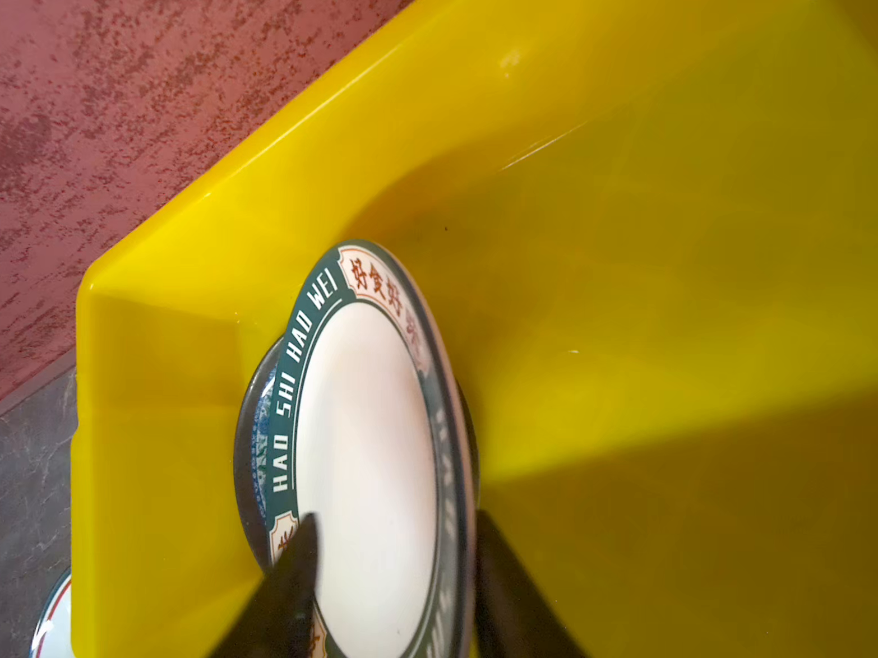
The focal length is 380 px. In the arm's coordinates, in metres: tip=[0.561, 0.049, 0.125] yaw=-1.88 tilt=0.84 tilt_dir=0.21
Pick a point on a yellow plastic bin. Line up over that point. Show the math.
Yellow plastic bin: pixel (640, 179)
Spot straight below the gripper: (487, 481)
Offset right in the image ~ 0.079 m
Offset up in the image ~ 0.125 m
Image right, in the arm's axes = (cos(yaw), sin(yaw)) = (cos(-1.88), sin(-1.88)) = (-0.304, -0.953)
Image up, in the arm's axes = (-sin(yaw), cos(yaw)) = (0.953, -0.304)
Move = offset right * image right + offset up * image up = 0.079 * (-0.304, -0.953) + 0.125 * (0.953, -0.304) = (0.095, -0.113) m
Target = tip + move = (0.561, 0.049) + (0.095, -0.113) = (0.656, -0.064) m
Distance to move = sqrt(0.095**2 + (-0.113)**2) = 0.148 m
Lined up already (within 0.02 m)? 0.148 >= 0.02, so no
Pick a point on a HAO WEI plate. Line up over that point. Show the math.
HAO WEI plate: pixel (356, 445)
Spot straight below the gripper: (487, 481)
Offset right in the image ~ -0.032 m
Offset up in the image ~ 0.018 m
Image right, in the arm's axes = (cos(yaw), sin(yaw)) = (cos(-1.88), sin(-1.88)) = (-0.304, -0.953)
Image up, in the arm's axes = (-sin(yaw), cos(yaw)) = (0.953, -0.304)
Move = offset right * image right + offset up * image up = -0.032 * (-0.304, -0.953) + 0.018 * (0.953, -0.304) = (0.027, 0.025) m
Target = tip + move = (0.561, 0.049) + (0.027, 0.025) = (0.588, 0.074) m
Distance to move = sqrt(0.027**2 + 0.025**2) = 0.037 m
Lined up already (within 0.02 m)? 0.037 >= 0.02, so no
